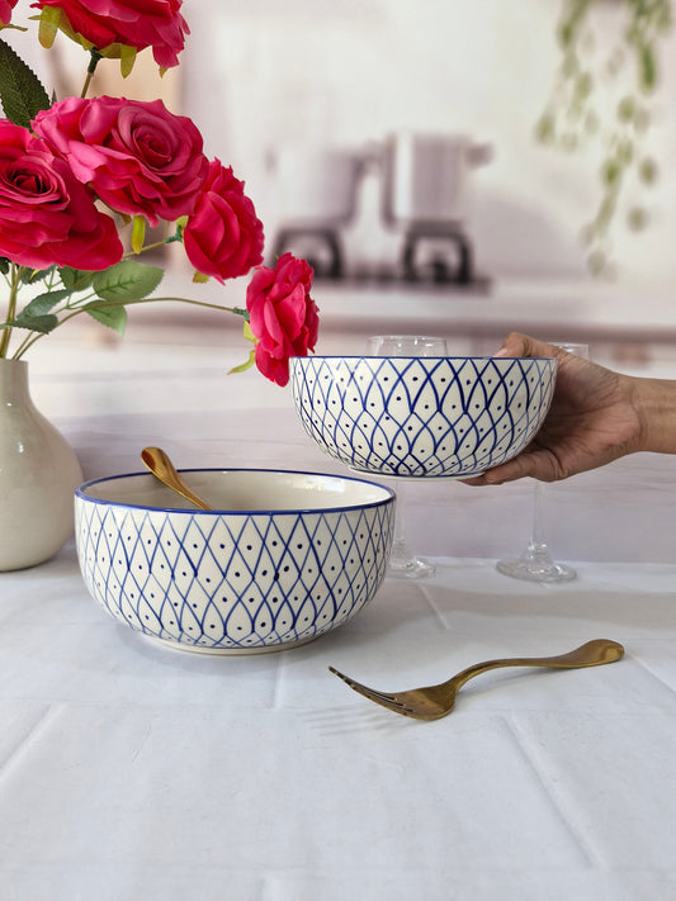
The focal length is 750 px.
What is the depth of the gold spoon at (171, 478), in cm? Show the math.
Opposite edges: (147, 447), (200, 509)
Actual size parallel to the image plane ≈ 7.5 cm
Size in pixels = √((200 - 147)² + (509 - 447)²) = 82 px
Depth = focal length · actual size / size in pixels = 750 · 7.5 / 82 = 68.6 cm
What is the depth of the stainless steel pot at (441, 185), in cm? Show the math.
Opposite edges: (383, 154), (492, 154)
Actual size parallel to the image plane ≈ 13.7 cm
Size in pixels = 492 - 383 = 109 px
Depth = focal length · actual size / size in pixels = 750 · 13.7 / 109 = 94.3 cm
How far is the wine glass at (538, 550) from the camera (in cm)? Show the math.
Opposite edges: (559, 343), (546, 584)
Actual size parallel to the image plane ≈ 29.2 cm
Size in pixels = √((559 - 546)² + (584 - 343)²) = 241 px
Depth = focal length · actual size / size in pixels = 750 · 29.2 / 241 = 90.9 cm
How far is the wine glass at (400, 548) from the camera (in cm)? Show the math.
Opposite edges: (406, 335), (406, 577)
Actual size parallel to the image plane ≈ 27.6 cm
Size in pixels = 577 - 335 = 242 px
Depth = focal length · actual size / size in pixels = 750 · 27.6 / 242 = 85.5 cm
